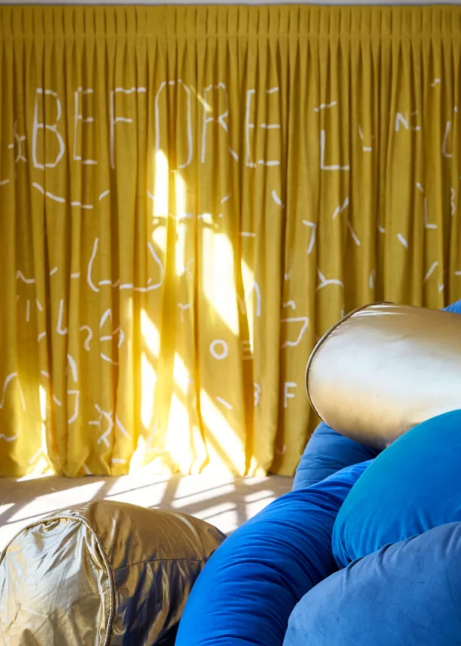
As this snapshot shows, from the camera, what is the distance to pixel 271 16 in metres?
3.31

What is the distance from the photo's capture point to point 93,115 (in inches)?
134

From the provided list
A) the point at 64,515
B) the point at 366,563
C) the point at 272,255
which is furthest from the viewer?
the point at 272,255

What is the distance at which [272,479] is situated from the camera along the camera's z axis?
338 centimetres

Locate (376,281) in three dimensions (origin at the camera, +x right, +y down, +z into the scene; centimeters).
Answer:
(73, -21, 348)

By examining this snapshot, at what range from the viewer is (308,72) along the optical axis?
3.36 metres

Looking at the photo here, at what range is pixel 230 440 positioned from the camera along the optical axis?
11.2 feet

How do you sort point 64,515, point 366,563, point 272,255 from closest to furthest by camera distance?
point 366,563 < point 64,515 < point 272,255

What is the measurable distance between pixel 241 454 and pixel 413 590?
9.65 feet

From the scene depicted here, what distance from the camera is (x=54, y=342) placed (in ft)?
11.2

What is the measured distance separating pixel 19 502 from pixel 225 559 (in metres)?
2.45

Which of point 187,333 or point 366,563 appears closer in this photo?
point 366,563

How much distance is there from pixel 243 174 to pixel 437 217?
0.96 m

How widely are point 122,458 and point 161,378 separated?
0.44 m

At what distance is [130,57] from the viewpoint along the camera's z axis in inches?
131

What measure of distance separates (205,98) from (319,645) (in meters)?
3.10

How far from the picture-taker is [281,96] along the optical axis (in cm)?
336

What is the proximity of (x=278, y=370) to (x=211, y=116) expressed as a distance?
1262mm

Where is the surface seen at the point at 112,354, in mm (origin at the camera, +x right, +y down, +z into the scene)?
(-581, 154, 3433)

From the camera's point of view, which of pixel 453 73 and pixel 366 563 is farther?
pixel 453 73

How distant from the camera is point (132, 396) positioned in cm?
341

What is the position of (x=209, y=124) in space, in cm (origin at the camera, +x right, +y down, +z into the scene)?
(-10, -95, 338)

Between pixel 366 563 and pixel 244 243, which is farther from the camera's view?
pixel 244 243
